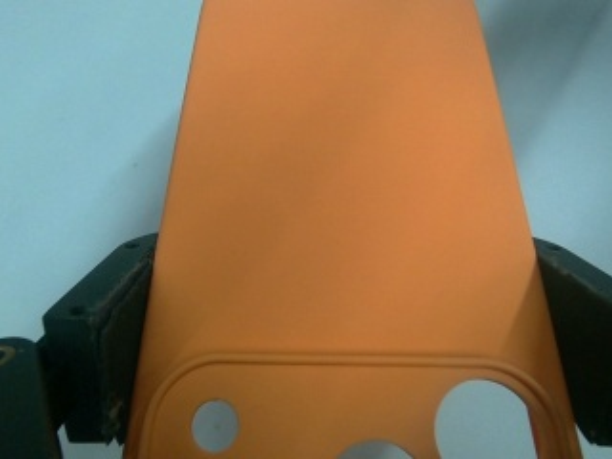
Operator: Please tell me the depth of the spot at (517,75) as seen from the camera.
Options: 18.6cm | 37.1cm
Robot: 18.6cm
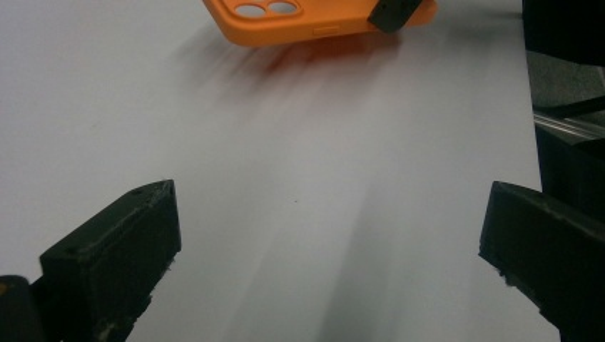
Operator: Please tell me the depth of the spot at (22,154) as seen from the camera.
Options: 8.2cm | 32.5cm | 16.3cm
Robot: 16.3cm
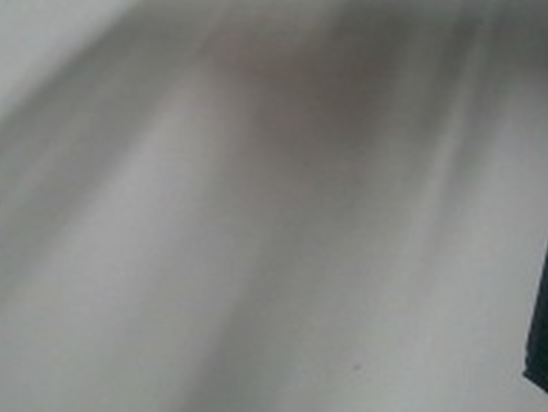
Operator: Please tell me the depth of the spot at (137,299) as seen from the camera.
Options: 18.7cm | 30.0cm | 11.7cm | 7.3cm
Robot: 18.7cm
